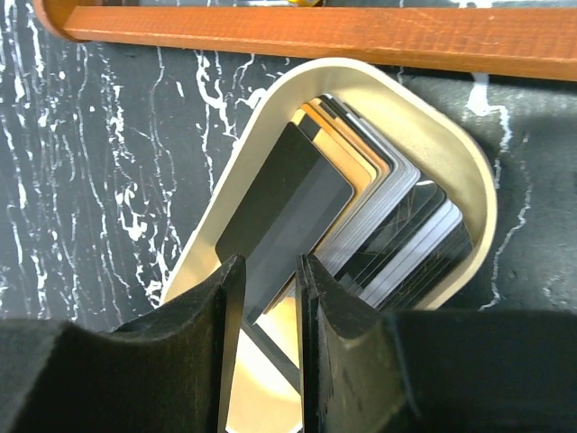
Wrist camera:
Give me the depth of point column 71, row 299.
About 35.3cm from the camera.
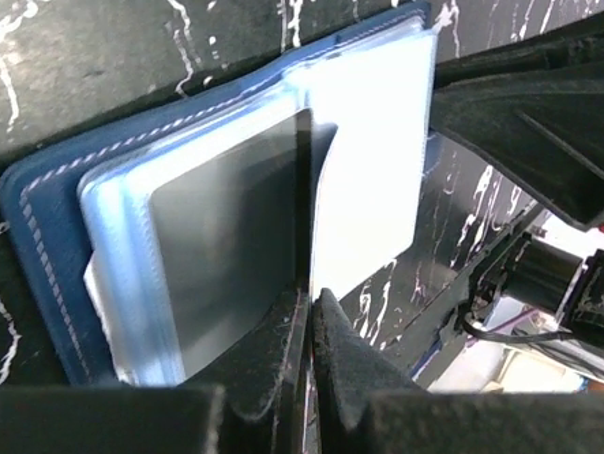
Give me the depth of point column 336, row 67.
About 15.0cm from the camera.
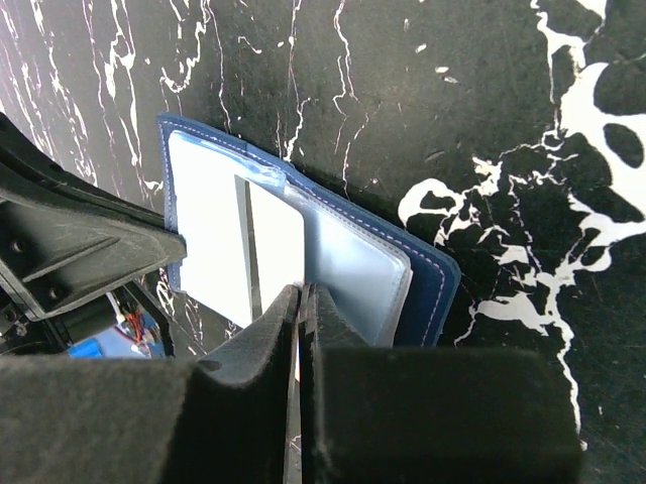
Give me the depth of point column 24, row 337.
About 32.7cm from the camera.
